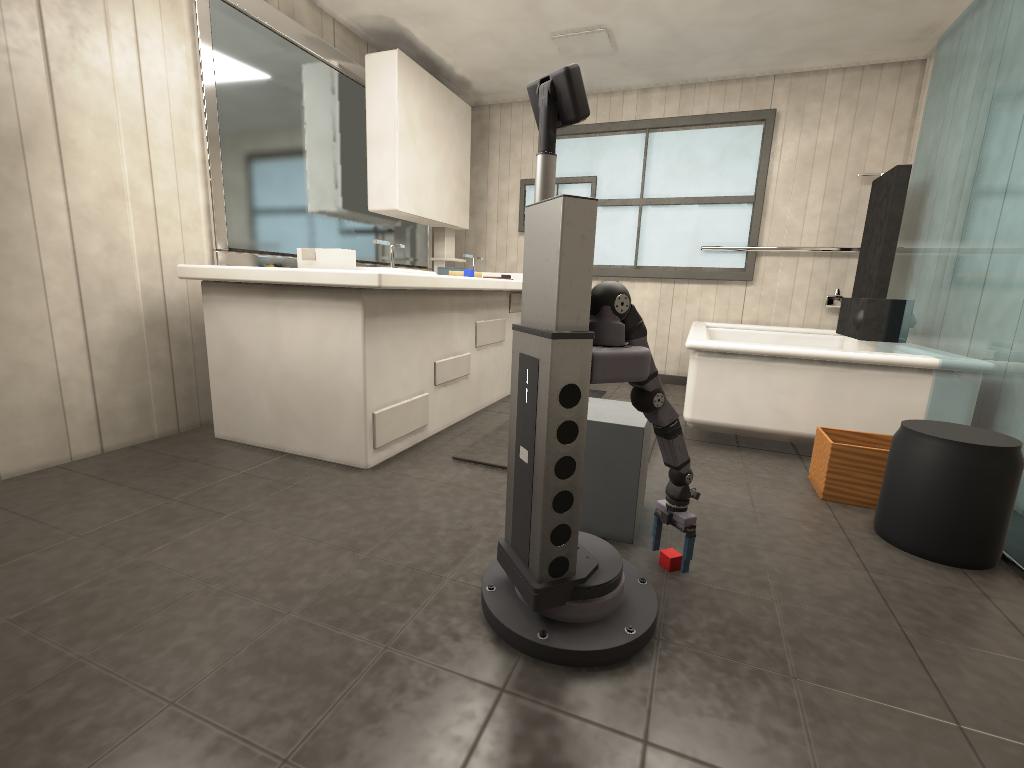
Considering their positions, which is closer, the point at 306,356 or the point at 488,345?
the point at 306,356

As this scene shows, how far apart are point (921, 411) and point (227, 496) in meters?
3.110

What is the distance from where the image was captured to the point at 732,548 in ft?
5.365

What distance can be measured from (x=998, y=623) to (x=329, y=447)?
94.28 inches

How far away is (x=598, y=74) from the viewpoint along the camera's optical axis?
3.964 m

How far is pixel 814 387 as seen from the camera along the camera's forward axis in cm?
241.6

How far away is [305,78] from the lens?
3062 mm

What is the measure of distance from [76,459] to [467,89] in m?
4.084

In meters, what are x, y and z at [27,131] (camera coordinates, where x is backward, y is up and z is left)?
(-1.886, 1.000, 1.919)

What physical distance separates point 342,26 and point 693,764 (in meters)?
4.328

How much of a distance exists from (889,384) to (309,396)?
276.3 centimetres

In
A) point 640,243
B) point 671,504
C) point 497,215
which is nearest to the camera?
point 671,504

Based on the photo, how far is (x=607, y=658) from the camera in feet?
3.610

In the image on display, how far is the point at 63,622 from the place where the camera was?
117.0cm

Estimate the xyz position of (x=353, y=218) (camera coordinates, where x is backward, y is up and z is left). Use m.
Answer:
(-3.615, 1.256, 1.203)

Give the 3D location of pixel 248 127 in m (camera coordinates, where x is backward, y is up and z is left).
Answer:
(-2.731, 1.471, 1.511)

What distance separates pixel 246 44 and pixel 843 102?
4209 mm

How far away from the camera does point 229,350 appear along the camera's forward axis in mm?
2348

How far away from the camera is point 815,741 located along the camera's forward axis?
937 mm

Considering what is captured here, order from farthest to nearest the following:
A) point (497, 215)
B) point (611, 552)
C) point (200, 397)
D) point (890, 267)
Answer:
point (497, 215) → point (890, 267) → point (200, 397) → point (611, 552)

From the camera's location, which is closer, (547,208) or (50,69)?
(547,208)

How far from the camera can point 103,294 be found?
218.6cm
